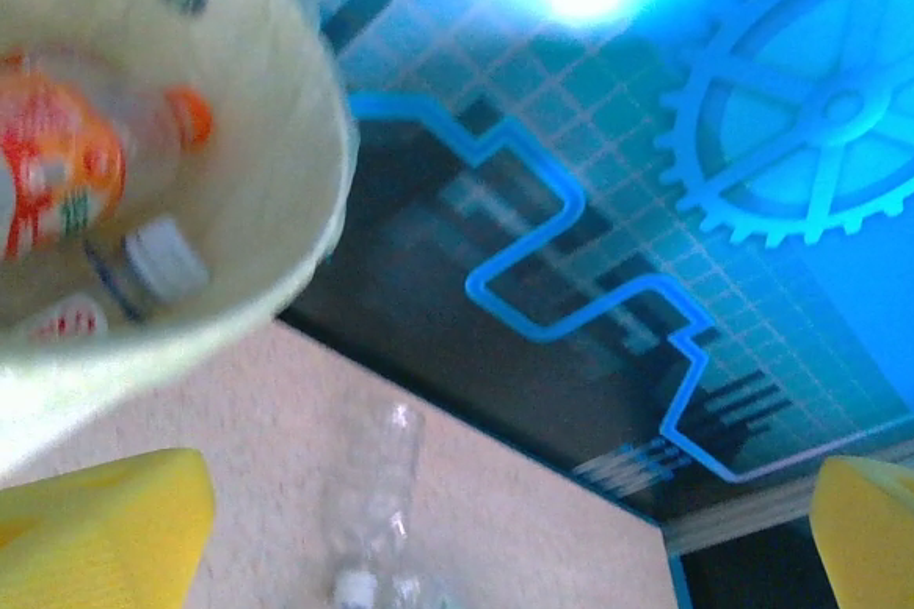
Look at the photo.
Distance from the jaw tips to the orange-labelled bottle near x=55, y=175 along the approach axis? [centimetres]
about 12.2 centimetres

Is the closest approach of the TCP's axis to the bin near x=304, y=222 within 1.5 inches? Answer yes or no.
no

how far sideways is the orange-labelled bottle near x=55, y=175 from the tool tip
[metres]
0.153 metres to the left

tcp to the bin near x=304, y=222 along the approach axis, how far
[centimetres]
about 14.3 centimetres

